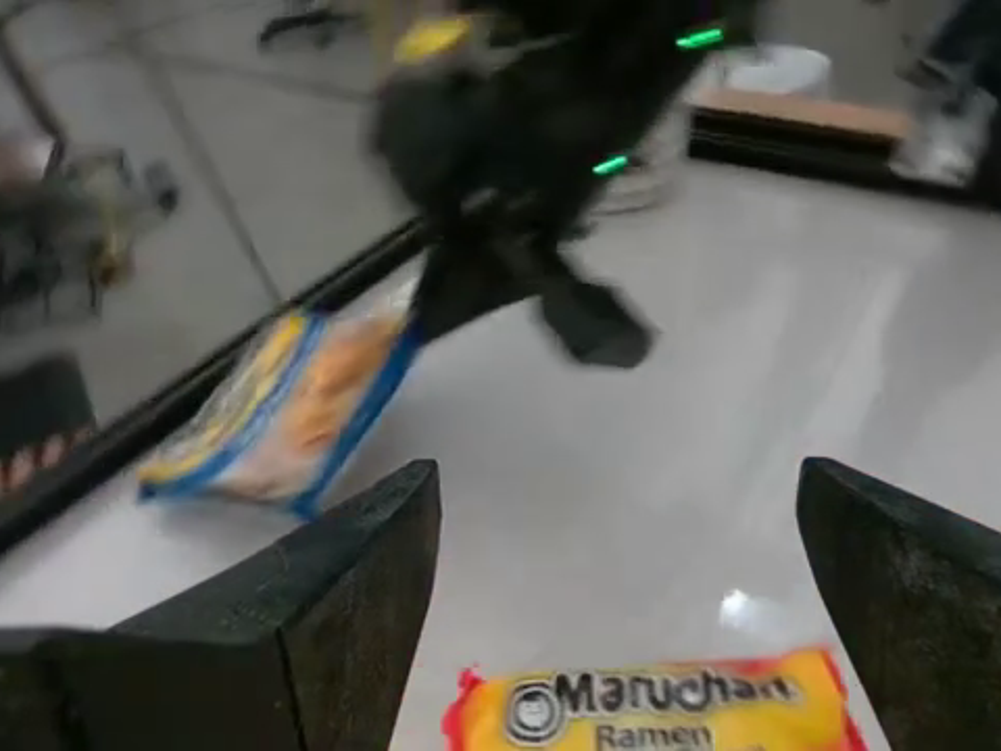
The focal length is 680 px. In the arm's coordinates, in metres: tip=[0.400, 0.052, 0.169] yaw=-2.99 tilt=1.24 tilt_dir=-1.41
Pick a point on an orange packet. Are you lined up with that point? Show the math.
Orange packet: pixel (651, 708)
Where the gripper would land if lowered straight down: below the picture
Gap right in the picture ≈ 0.015 m
Gap up in the picture ≈ 0.032 m
Picture right, in the arm's axes = (cos(yaw), sin(yaw)) = (cos(-2.99), sin(-2.99)) = (-0.989, -0.151)
Picture up, in the arm's axes = (-sin(yaw), cos(yaw)) = (0.151, -0.989)
Move = gap right × picture right + gap up × picture up = 0.015 × (-0.989, -0.151) + 0.032 × (0.151, -0.989) = (-0.010, -0.034) m
Goal = tip + move = (0.400, 0.052) + (-0.010, -0.034) = (0.390, 0.018) m
Distance to move = √((-0.010)² + (-0.034)²) = 0.035 m
Lined up (within 0.02 m)? 0.035 ≥ 0.02, so no
